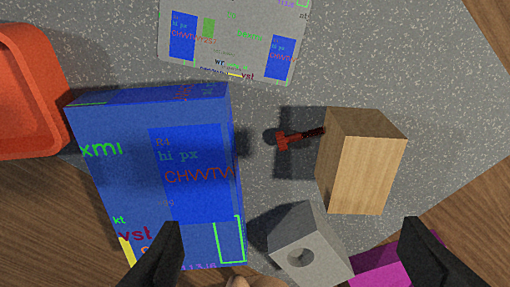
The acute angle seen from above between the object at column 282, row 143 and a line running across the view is 16 deg.
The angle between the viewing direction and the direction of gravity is 28 deg.
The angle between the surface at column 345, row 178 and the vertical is 90 deg.
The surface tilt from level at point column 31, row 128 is 0 deg.
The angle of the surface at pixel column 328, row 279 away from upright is 90 deg.
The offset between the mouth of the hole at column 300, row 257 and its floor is 0.010 m.
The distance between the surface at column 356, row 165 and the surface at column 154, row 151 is 0.124 m.
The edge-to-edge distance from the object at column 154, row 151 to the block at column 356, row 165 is 0.058 m.
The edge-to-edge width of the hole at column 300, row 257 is 0.022 m.
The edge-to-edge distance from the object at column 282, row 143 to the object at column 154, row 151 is 0.029 m.
